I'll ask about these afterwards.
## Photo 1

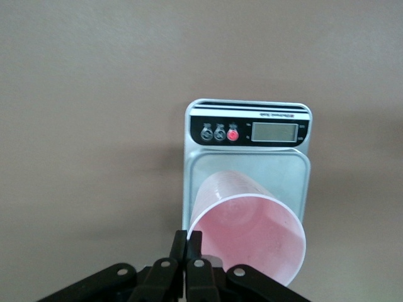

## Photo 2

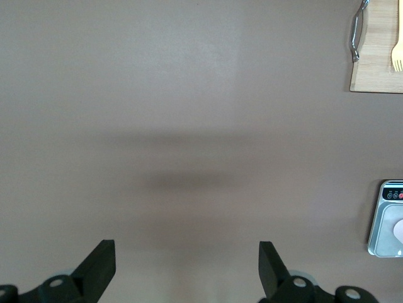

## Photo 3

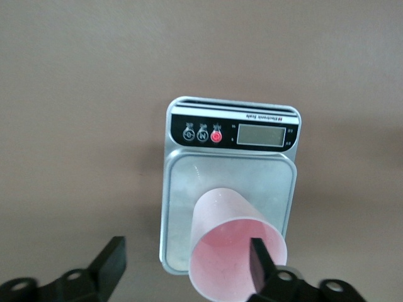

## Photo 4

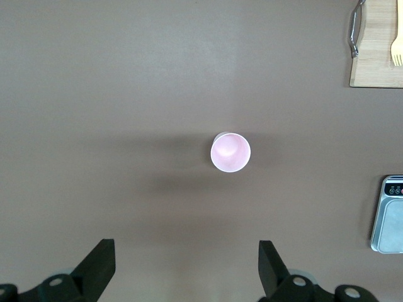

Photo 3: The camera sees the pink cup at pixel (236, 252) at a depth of 23 cm.
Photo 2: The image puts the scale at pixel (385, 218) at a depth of 58 cm.
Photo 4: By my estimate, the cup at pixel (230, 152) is 54 cm from the camera.
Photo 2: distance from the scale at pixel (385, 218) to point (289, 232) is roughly 23 cm
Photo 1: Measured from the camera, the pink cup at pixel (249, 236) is 21 cm away.
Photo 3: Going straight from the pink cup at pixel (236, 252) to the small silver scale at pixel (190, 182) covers 8 cm.
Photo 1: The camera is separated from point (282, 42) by 27 cm.
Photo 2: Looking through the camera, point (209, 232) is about 59 cm away.
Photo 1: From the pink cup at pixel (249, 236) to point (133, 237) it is 16 cm.
